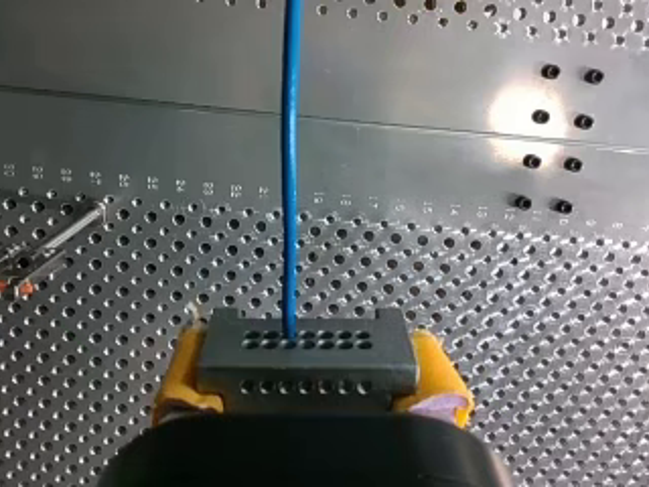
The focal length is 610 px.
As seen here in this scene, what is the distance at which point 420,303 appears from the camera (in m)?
0.469

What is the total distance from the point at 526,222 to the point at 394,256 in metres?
0.099

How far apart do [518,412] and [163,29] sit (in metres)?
0.395

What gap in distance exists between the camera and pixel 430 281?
0.466 meters

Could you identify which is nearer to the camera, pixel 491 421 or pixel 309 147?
pixel 309 147

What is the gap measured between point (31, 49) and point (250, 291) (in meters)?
0.223

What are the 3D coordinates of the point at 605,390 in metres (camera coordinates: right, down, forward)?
(0.224, 0.118, 0.497)

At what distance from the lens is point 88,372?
47.1 centimetres

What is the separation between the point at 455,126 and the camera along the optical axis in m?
0.433

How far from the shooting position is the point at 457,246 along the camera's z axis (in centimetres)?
45.8

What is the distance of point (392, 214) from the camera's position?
1.470 feet

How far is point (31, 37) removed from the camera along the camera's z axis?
402 millimetres

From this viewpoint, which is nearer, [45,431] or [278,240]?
[278,240]

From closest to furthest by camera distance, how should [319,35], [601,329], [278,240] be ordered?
[319,35], [278,240], [601,329]

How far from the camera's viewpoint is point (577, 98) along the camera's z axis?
432 mm

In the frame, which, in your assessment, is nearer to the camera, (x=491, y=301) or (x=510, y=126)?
(x=510, y=126)

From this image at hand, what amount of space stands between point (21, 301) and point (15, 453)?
5.32 inches

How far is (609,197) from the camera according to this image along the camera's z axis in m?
0.453

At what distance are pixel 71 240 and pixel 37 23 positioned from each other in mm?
149

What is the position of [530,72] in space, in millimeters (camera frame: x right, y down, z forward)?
(139, -116, 425)

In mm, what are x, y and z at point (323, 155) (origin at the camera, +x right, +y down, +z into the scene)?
(-1, -62, 434)

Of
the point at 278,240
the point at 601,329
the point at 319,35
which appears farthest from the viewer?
the point at 601,329

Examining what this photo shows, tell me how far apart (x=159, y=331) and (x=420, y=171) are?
9.11 inches
